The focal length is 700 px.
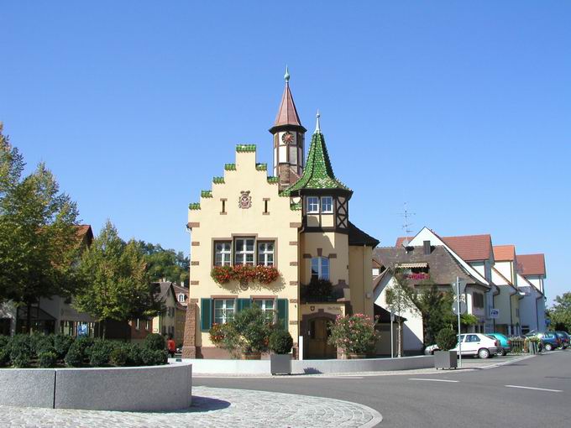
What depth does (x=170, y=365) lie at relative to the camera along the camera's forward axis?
1430 centimetres

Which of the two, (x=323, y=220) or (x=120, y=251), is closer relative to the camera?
(x=323, y=220)

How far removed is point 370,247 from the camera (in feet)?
137

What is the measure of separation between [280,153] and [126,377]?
36.0 meters

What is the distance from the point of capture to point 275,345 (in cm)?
2811

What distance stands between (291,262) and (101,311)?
19.3 metres

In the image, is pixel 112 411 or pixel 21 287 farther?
pixel 21 287

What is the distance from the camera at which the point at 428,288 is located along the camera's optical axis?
49.5m

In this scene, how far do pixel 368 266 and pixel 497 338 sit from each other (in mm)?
10338

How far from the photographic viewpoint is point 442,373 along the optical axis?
27.6 m

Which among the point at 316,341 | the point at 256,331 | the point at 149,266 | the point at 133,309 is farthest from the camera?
the point at 149,266

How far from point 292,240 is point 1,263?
46.0 ft

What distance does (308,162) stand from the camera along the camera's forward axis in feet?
135

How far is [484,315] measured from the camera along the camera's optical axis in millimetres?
66688

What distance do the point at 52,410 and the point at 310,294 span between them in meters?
26.2

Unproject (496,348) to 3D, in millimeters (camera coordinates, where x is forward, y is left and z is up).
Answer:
(43219, -12974, -8279)

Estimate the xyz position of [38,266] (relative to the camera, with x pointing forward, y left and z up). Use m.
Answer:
(35.31, 12.41, -2.63)

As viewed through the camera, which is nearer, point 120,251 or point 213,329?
point 213,329

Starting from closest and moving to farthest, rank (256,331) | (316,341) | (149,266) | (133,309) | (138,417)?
(138,417) → (256,331) → (316,341) → (133,309) → (149,266)

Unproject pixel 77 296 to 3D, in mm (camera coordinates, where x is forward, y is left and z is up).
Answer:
(46625, 13774, -5482)

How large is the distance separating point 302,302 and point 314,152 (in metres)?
9.34

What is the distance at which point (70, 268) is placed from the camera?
41.1 meters

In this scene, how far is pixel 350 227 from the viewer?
42375 mm
